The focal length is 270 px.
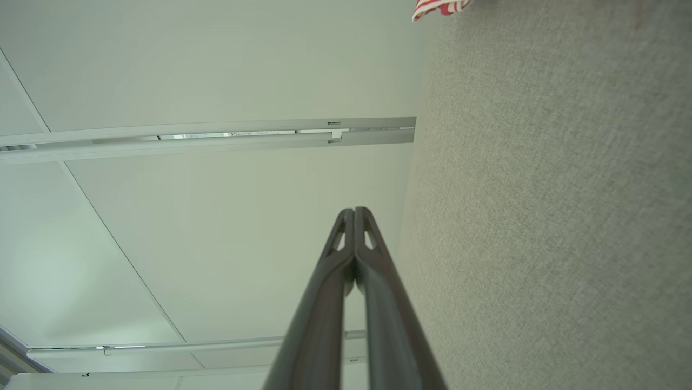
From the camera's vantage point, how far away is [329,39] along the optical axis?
604 mm

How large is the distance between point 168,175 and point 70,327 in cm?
103.6

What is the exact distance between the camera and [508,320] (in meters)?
0.186

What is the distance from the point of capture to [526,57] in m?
0.162

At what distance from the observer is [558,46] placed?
139mm

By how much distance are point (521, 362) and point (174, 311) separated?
1.284 metres

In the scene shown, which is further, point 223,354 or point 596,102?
point 223,354

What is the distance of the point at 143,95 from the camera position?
64.1cm

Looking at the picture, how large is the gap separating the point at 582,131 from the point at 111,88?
2.890 feet

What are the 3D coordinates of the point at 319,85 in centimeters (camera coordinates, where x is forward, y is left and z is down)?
(65.9, 6.8, -26.9)

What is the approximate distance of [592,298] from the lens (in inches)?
4.98

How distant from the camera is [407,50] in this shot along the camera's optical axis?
629mm

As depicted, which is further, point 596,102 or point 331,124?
point 331,124

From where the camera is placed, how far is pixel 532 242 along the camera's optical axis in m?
0.162

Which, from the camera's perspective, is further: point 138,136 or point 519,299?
point 138,136

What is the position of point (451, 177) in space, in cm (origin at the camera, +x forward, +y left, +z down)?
(26.4, -10.4, -1.6)

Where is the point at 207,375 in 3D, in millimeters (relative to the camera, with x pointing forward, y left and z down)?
(1243, 662, 858)

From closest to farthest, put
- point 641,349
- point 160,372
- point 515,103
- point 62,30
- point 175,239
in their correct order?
point 641,349 < point 515,103 < point 62,30 < point 175,239 < point 160,372

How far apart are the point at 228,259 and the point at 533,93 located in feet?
3.236

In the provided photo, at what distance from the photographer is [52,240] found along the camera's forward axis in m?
0.863

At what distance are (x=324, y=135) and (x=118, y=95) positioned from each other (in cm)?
51.9

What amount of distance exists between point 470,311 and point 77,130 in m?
0.973

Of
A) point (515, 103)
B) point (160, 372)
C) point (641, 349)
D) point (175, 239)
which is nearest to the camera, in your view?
point (641, 349)
